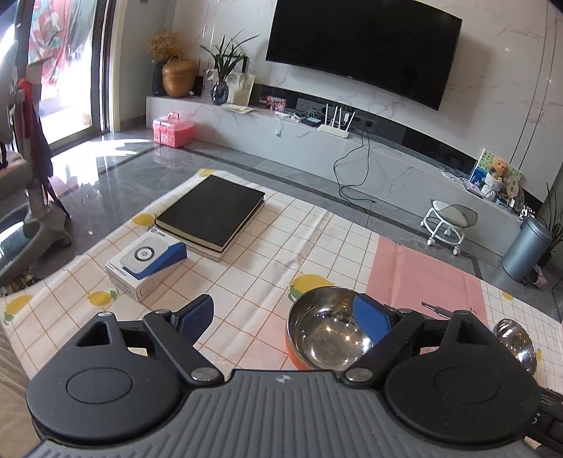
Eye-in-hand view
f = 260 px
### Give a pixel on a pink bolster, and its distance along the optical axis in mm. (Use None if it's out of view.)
None

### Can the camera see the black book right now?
yes

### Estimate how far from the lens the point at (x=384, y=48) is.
approximately 1203 millimeters

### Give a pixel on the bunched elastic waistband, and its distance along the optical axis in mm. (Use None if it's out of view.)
None

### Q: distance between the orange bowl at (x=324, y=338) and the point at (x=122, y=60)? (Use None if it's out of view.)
approximately 2447 millimeters

